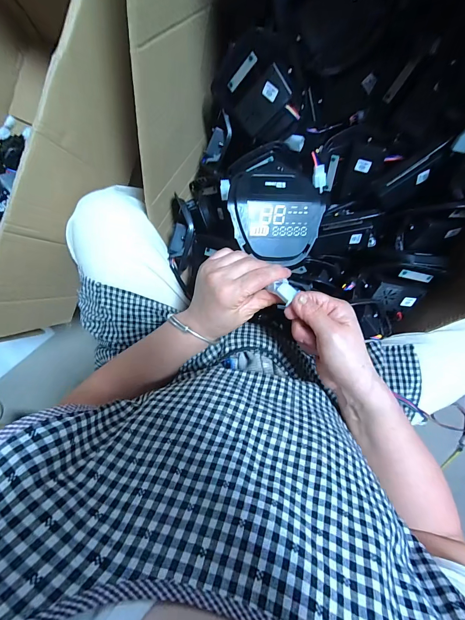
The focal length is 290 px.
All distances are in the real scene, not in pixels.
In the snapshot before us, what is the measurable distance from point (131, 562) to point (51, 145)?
0.436 metres

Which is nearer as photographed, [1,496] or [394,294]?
[1,496]

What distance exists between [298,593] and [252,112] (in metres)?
0.531

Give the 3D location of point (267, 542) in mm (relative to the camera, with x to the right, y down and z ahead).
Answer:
(21, 140, 175)

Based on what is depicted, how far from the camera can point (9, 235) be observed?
0.360 metres

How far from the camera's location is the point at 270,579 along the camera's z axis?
0.163m

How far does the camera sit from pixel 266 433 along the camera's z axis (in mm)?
246

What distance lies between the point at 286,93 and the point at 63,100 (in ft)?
0.947

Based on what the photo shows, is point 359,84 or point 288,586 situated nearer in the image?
point 288,586

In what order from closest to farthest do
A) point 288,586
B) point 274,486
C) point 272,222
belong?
point 288,586, point 274,486, point 272,222

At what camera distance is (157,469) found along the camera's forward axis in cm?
20.5

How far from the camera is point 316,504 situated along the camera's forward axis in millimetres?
204

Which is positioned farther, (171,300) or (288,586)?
(171,300)

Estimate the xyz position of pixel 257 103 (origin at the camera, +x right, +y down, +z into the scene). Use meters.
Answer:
(0.036, -0.304, 0.424)

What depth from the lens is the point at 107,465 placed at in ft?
0.677

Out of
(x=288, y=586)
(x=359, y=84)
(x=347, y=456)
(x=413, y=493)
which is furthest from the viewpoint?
(x=359, y=84)

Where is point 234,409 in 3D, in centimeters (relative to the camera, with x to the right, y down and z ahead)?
(0.2, 8.9, 25.8)

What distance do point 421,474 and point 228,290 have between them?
27.1 cm

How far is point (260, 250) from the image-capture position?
0.375 metres

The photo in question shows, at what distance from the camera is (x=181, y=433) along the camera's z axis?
0.752 feet

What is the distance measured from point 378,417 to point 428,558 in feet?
0.356

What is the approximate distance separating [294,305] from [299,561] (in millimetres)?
203

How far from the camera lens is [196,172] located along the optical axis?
552 millimetres
